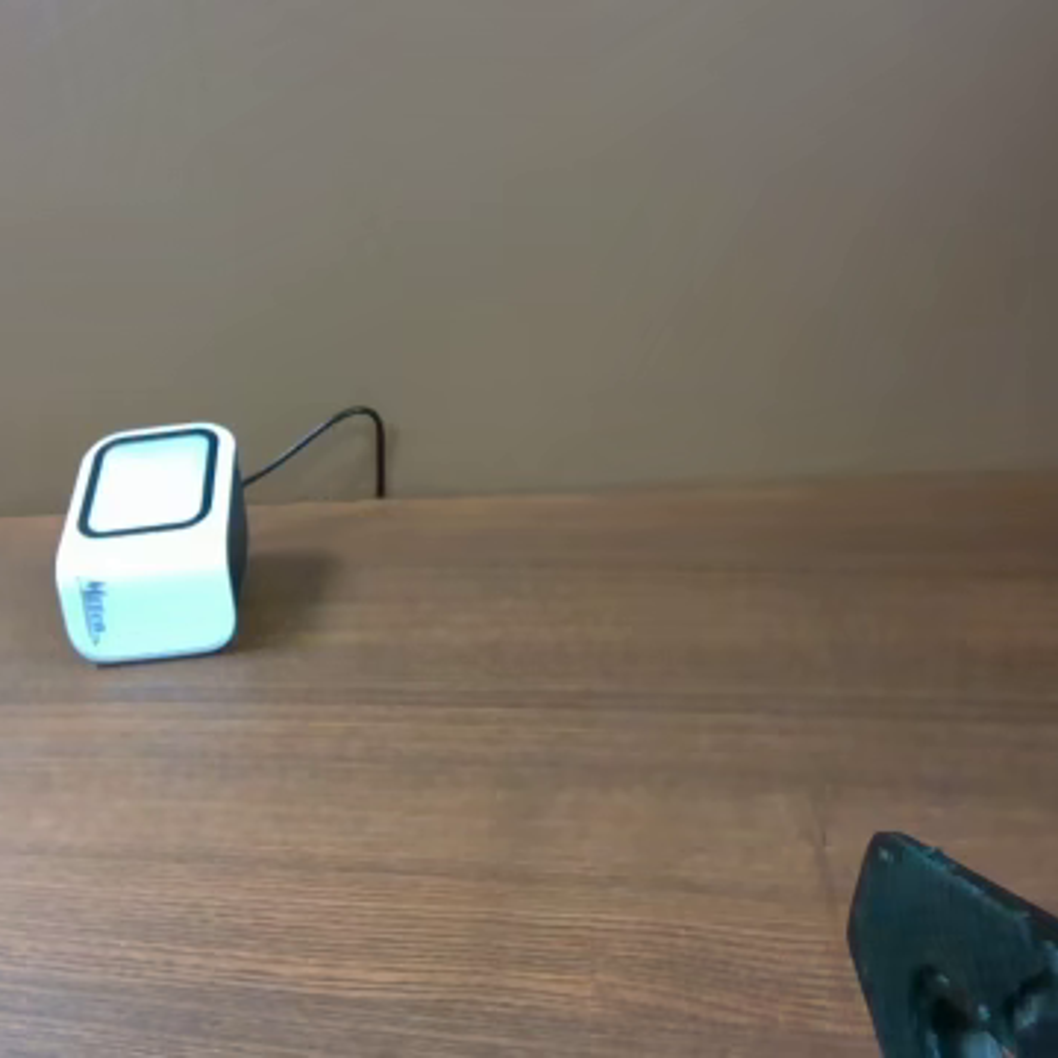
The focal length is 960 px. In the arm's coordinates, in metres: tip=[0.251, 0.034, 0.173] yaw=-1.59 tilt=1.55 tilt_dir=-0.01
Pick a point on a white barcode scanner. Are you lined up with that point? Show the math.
White barcode scanner: at (151, 553)
Spot straight below the gripper: below the picture
Error right in the picture ≈ -0.142 m
Error up in the picture ≈ 0.355 m
Picture right, in the arm's axes = (cos(yaw), sin(yaw)) = (cos(-1.59), sin(-1.59)) = (-0.019, -1.000)
Picture up, in the arm's axes = (-sin(yaw), cos(yaw)) = (1.000, -0.019)
Move = error right × picture right + error up × picture up = -0.142 × (-0.019, -1.000) + 0.355 × (1.000, -0.019) = (0.358, 0.135) m
Target = tip + move = (0.251, 0.034) + (0.358, 0.135) = (0.609, 0.169) m
Length of the move = √(0.358² + 0.135²) = 0.383 m
Lined up (within 0.02 m)? 0.383 ≥ 0.02, so no
